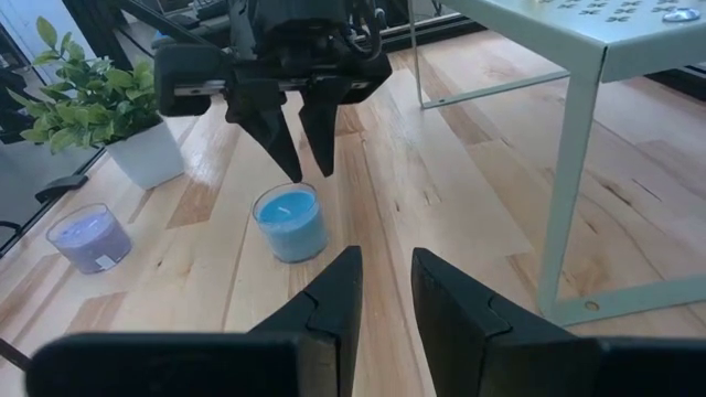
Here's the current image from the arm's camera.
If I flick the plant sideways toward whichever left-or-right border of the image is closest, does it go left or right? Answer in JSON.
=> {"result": "left"}
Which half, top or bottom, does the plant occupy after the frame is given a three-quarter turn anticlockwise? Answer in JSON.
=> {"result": "top"}
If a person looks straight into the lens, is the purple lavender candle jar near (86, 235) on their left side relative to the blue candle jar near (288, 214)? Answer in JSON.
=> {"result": "no"}
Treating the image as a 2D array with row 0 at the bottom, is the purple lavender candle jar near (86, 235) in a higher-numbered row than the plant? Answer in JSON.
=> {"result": "no"}
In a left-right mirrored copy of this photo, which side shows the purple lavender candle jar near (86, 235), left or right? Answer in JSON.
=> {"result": "right"}
